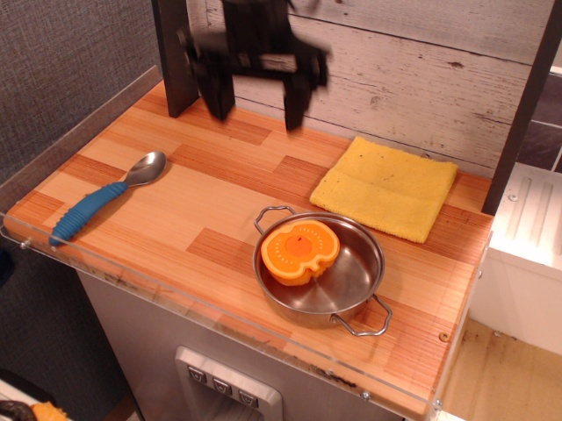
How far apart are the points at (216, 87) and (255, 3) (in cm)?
7.8
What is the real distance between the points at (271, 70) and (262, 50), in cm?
2.6
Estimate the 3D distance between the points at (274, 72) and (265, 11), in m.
0.050
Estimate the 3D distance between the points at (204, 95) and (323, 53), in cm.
9.1
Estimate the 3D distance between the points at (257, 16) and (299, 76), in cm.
5.0
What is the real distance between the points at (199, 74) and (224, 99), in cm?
3.3
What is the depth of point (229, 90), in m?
0.399
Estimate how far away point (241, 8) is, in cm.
31.9
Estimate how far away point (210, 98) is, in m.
0.379
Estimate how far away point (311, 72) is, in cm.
35.6
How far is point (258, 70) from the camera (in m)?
0.363
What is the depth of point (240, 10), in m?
0.320
